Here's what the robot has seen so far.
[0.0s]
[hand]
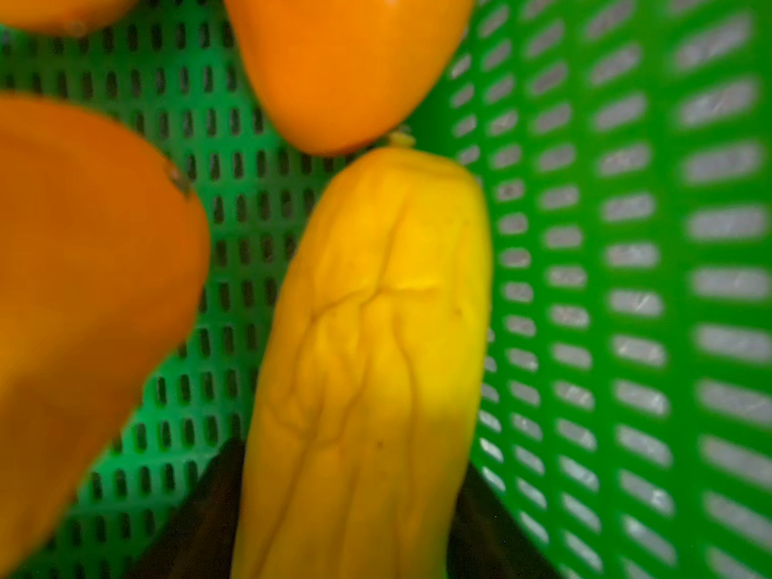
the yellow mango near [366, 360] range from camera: 0.07 m
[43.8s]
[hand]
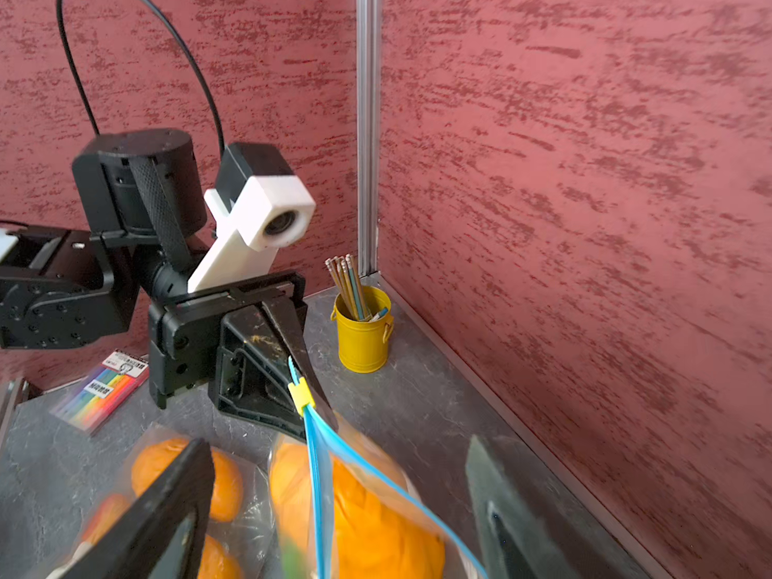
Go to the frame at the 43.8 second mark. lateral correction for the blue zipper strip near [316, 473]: 0.01 m left
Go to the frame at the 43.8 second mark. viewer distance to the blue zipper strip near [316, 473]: 0.16 m
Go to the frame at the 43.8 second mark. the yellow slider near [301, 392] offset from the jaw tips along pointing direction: 0.07 m
